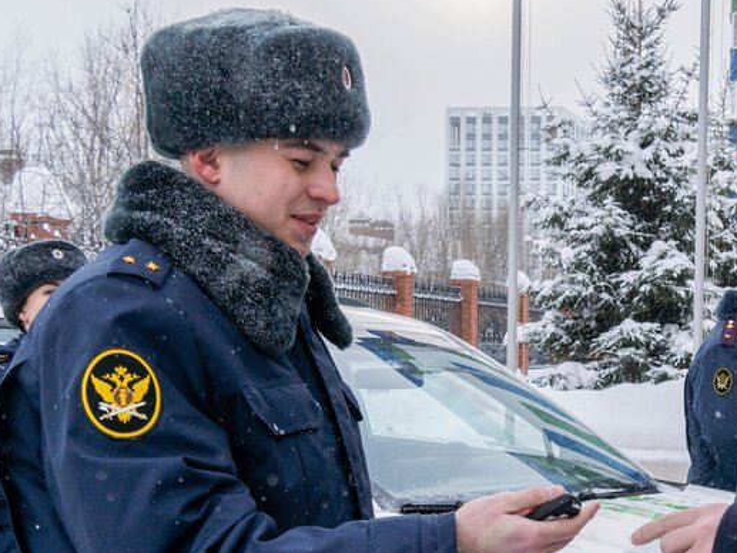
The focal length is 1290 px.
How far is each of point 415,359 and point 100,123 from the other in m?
17.1

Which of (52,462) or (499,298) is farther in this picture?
(499,298)

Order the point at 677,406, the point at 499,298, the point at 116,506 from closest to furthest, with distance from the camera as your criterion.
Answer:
the point at 116,506 < the point at 677,406 < the point at 499,298

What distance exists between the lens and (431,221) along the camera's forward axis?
6520cm

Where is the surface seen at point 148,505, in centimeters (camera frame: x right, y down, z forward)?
(-28, 29, 168)

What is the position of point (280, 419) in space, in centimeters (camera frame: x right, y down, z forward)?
(-13, 21, 187)

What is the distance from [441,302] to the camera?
83.2ft

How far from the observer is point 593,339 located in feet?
55.1

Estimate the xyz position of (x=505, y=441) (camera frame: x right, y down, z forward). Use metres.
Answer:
(0.45, 0.54, 4.21)

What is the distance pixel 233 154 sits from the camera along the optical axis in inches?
78.9

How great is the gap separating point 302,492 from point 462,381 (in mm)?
2580

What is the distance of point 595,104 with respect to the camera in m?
16.6

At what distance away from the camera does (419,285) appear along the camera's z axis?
25.2 m

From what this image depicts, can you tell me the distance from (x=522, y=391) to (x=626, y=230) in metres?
11.9

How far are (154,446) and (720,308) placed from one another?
4927 mm

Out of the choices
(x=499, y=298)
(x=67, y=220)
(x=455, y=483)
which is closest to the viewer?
(x=455, y=483)

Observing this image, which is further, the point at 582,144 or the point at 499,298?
the point at 499,298

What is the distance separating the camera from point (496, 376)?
4.69 metres

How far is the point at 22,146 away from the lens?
108 ft

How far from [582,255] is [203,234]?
15.0m

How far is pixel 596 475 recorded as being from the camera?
417 centimetres

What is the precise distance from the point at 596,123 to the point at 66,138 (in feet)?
31.4

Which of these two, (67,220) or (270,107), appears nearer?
(270,107)
